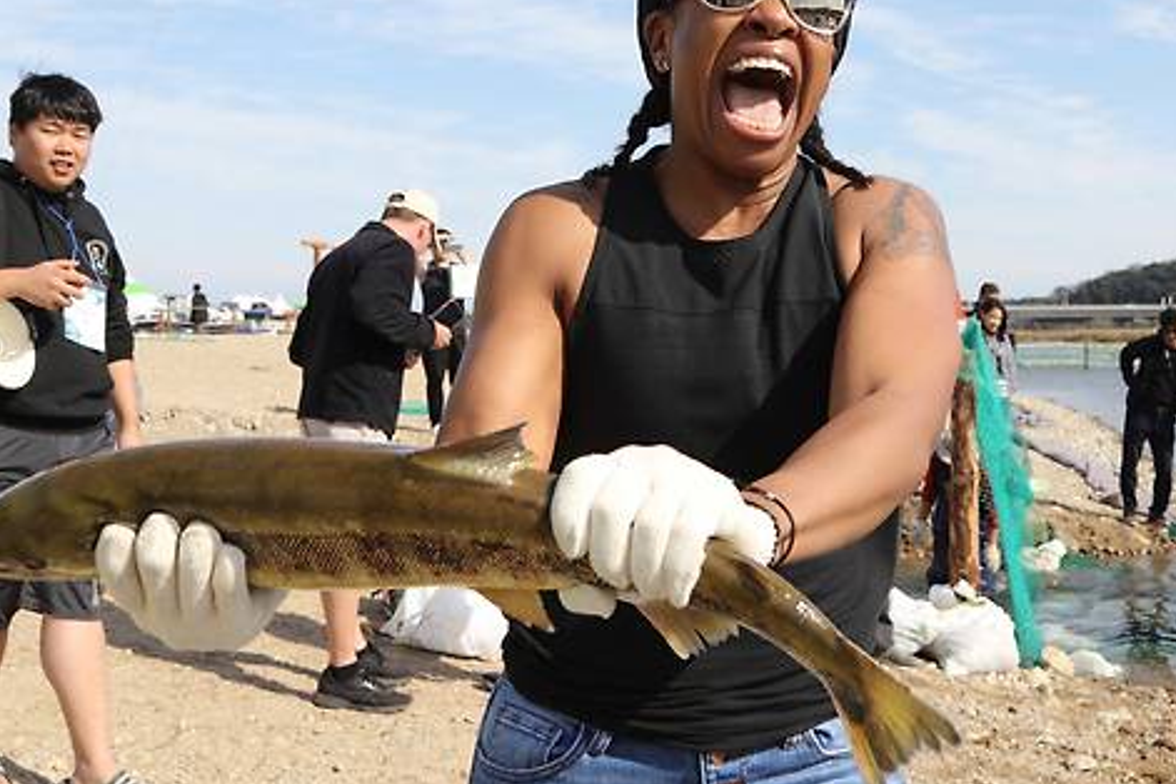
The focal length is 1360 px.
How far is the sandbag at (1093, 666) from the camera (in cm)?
988.3
